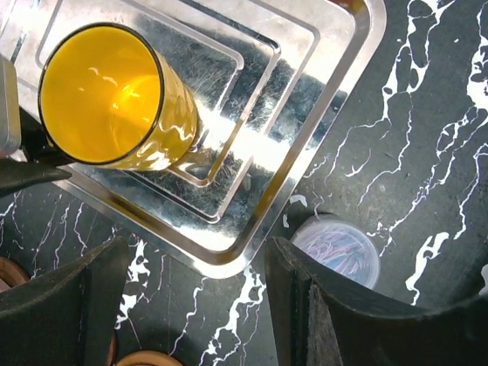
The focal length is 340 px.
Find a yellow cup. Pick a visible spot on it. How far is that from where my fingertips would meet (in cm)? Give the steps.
Where the fingertips would meet: pixel (195, 242), depth ~ 14.9 cm
Yellow cup: pixel (118, 109), depth ~ 28.9 cm
Forward = object depth - fingertip depth = 28.9 - 14.9 = 14.0 cm
Right of the fingertips ~ -7.3 cm
Down from the fingertips ~ -9.7 cm
Total distance = sqrt(forward**2 + right**2 + down**2) = sqrt(14.0**2 + (-7.3)**2 + (-9.7)**2) = 18.5 cm
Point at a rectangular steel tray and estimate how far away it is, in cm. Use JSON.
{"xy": [271, 63], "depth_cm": 27.5}
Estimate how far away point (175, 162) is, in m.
0.291
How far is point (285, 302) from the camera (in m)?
0.113
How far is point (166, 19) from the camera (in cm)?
28.8
